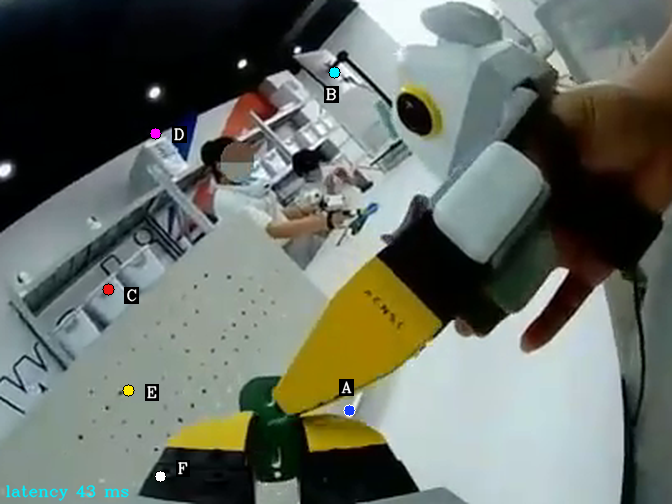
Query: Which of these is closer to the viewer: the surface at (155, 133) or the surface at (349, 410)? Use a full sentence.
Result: Between the surface at (155, 133) and the surface at (349, 410), the one more in the foreground is the surface at (349, 410).
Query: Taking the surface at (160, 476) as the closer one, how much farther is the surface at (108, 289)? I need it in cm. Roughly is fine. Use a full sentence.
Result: The depth of the surface at (108, 289) exceeds that of the surface at (160, 476) by 189 cm.
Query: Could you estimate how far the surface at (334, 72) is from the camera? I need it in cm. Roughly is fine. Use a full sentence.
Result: The surface at (334, 72) has a depth from the camera of 199 cm.
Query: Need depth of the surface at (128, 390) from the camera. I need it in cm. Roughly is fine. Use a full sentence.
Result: The surface at (128, 390) has a depth from the camera of 34 cm.
